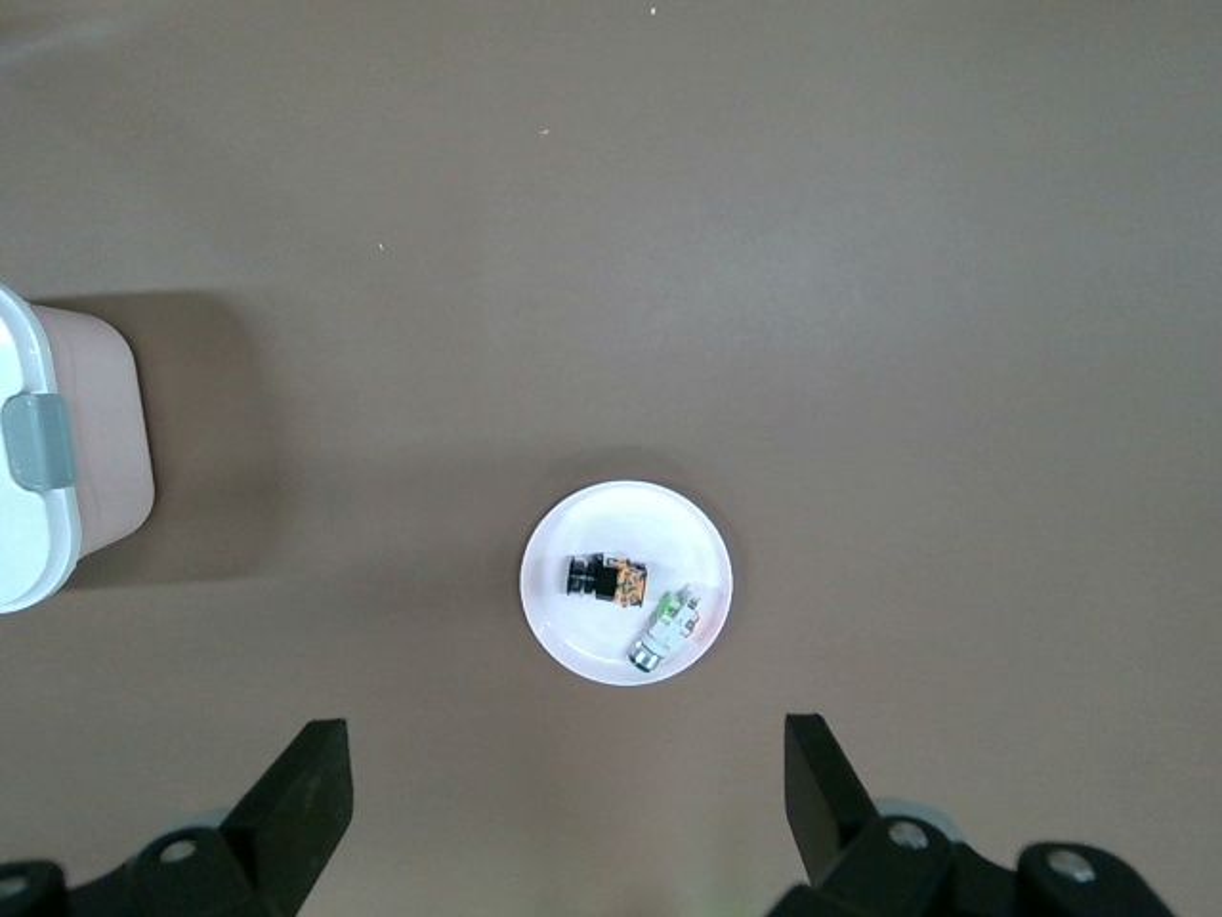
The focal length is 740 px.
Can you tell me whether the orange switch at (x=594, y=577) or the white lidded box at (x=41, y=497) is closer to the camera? The white lidded box
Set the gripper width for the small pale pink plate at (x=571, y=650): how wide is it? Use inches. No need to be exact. 7 in
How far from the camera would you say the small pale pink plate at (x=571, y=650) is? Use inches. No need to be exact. 26 in
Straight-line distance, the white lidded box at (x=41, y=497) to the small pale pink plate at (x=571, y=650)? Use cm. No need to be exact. 41 cm
